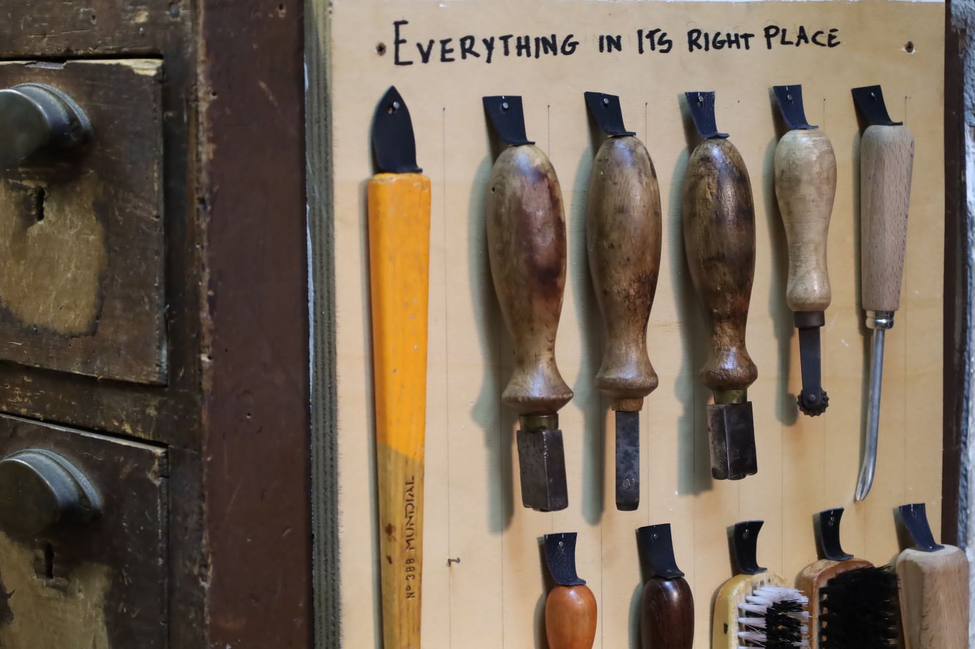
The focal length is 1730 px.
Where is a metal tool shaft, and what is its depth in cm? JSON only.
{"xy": [872, 416], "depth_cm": 73.2}
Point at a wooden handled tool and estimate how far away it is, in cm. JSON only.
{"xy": [624, 277], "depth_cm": 67.5}
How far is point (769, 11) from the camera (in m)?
0.714
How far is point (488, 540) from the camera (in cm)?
68.6
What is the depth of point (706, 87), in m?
0.707
